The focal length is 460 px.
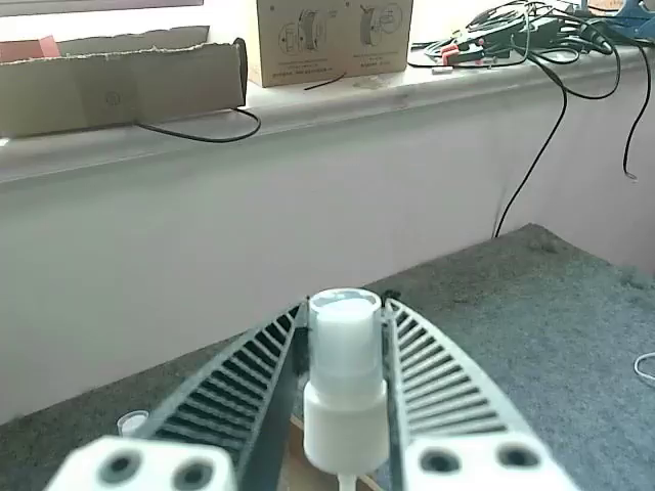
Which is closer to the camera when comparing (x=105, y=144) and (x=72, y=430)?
(x=105, y=144)

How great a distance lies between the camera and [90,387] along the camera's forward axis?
1.588 feet

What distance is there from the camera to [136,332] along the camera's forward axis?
486mm

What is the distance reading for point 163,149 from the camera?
1.298ft

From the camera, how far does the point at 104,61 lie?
1.077ft

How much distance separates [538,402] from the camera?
1.485ft

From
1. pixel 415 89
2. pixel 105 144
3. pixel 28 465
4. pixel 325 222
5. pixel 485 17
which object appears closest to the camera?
pixel 105 144

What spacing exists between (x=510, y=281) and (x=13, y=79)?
585mm

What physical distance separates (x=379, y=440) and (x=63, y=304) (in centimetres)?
39.9

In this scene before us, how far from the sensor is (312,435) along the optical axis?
0.137 metres

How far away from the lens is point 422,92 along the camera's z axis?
1.699ft

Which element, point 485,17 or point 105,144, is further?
point 485,17

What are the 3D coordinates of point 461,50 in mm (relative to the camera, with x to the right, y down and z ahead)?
(169, -244, 585)

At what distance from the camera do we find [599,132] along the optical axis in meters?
0.769

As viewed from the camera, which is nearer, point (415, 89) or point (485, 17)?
point (415, 89)

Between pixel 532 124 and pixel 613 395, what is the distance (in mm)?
391

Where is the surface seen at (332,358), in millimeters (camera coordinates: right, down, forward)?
(1, 32, 129)

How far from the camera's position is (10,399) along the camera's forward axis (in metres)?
0.445

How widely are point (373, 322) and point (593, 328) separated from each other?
0.516m

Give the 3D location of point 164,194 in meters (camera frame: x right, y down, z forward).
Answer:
(-0.155, -0.047, 0.441)

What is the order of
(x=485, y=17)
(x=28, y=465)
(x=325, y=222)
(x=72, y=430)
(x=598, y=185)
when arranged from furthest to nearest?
1. (x=598, y=185)
2. (x=485, y=17)
3. (x=325, y=222)
4. (x=72, y=430)
5. (x=28, y=465)

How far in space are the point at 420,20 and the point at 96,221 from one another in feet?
2.224

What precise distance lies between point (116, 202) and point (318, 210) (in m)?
0.218
